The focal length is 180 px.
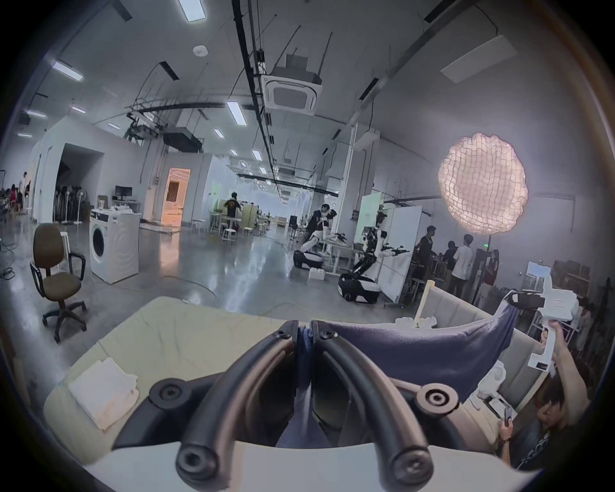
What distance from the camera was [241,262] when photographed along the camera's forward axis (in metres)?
3.699

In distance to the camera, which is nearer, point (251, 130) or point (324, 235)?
point (324, 235)

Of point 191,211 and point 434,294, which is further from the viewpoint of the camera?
point 191,211

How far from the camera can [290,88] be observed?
7.256ft

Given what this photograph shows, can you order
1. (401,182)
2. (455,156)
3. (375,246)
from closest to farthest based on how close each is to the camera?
(455,156), (375,246), (401,182)

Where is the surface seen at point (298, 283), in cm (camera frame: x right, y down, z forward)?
(-16.7, 66.5, 317.7)

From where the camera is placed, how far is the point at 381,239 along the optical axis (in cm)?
264.9

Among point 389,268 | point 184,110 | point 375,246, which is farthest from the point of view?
point 184,110

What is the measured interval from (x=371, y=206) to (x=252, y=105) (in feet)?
12.618

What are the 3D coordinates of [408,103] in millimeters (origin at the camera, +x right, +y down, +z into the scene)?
(2899, -4129, 3622)

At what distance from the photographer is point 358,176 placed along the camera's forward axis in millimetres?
6034

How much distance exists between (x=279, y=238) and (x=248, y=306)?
17.024 ft

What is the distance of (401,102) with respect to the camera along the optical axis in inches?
145.51

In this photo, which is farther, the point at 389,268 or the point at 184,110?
the point at 184,110

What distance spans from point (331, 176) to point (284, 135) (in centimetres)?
289.0

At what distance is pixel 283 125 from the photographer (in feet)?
21.246

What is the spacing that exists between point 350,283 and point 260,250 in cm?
321.0

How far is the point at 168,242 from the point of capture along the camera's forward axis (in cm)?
369.0

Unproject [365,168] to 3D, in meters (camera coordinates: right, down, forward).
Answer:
(2.079, -2.822, 6.012)

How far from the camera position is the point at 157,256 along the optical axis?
105.43 inches

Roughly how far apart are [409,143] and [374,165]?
1.937m

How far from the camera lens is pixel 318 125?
19.958 feet

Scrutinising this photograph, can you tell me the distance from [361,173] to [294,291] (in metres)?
5.111
